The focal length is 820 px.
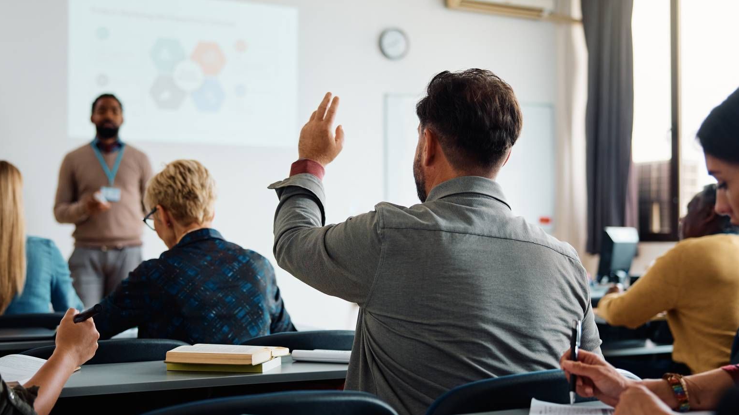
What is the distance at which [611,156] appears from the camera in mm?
7034

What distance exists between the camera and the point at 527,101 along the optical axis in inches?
291

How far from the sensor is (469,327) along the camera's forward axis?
1645mm

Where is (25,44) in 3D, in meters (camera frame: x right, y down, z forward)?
(-2.30, -1.09, 5.47)

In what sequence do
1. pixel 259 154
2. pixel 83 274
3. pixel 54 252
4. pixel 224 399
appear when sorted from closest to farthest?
pixel 224 399, pixel 54 252, pixel 83 274, pixel 259 154

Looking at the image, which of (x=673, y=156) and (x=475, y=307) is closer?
(x=475, y=307)

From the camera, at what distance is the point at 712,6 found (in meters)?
6.53

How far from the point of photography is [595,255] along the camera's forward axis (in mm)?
7293

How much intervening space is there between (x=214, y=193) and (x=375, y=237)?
4.36 feet

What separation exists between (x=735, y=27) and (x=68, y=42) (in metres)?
4.90

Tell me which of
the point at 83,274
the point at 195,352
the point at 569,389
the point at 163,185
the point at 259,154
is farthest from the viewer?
the point at 259,154

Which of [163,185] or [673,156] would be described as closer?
[163,185]

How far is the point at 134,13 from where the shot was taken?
5.78 meters

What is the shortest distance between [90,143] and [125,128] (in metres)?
0.44

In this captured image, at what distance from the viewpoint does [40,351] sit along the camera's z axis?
210cm

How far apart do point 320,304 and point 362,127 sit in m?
1.47

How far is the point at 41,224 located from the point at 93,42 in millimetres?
1305

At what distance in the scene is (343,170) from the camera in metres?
6.58

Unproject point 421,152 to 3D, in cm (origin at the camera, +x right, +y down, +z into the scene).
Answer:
(12, -13, 190)

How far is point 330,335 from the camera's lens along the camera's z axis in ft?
8.05

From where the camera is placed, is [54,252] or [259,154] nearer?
[54,252]

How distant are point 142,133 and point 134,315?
3.56 meters

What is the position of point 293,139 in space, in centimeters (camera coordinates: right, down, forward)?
(-59, -53, 636)
